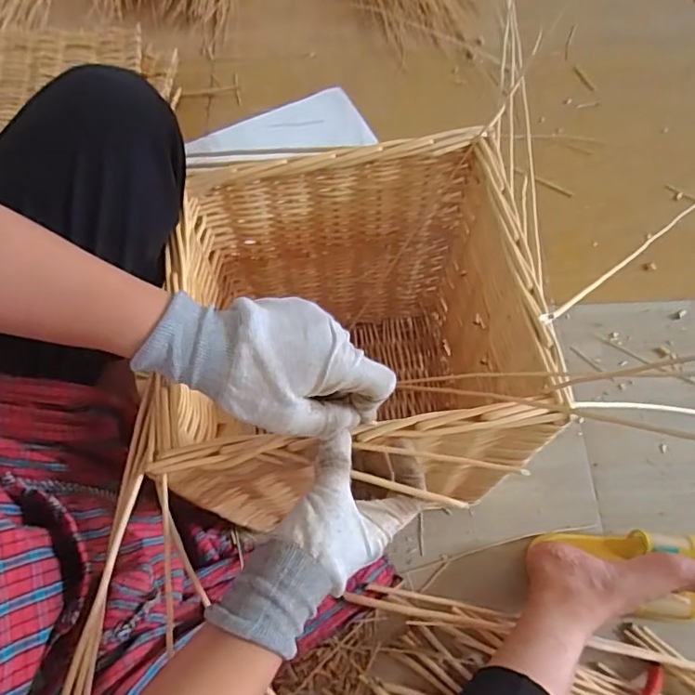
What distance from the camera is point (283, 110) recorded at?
1059 mm

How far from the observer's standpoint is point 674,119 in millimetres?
1019

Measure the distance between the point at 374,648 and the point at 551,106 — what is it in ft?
3.179

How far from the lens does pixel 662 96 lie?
1.040 meters

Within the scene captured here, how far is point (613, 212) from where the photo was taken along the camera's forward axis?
931 millimetres

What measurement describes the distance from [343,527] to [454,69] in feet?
3.315

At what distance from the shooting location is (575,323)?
0.854m

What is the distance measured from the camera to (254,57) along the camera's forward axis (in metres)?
1.132

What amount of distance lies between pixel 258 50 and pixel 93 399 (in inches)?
37.28

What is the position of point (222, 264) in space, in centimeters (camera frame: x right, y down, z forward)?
(-14.9, -9.9, 64.7)

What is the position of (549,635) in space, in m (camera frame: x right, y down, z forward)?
(0.214, 0.306, 0.576)

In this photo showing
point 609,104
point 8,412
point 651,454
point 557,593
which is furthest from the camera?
point 609,104

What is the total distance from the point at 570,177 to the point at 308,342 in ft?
2.646

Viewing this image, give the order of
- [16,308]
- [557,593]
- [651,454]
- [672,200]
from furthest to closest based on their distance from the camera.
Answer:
[672,200], [651,454], [557,593], [16,308]

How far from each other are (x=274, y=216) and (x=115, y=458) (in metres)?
0.296

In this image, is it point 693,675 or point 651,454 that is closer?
point 693,675

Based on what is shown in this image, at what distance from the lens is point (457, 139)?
1.757ft

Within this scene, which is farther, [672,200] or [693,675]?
[672,200]

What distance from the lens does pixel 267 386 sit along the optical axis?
333mm

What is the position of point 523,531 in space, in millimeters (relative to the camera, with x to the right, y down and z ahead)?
(238, 249, 736)

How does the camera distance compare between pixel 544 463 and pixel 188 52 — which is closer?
pixel 544 463

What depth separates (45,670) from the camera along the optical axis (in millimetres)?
371

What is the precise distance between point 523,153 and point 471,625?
540 mm
